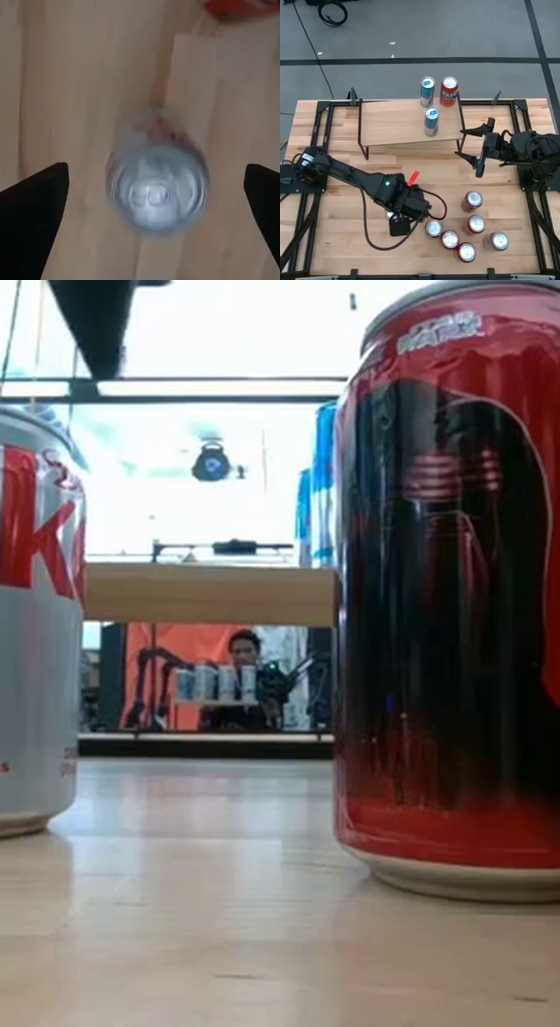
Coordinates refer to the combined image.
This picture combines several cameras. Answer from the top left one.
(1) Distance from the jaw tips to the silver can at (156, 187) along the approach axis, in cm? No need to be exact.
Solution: 4 cm
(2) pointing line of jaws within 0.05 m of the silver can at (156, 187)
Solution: Yes
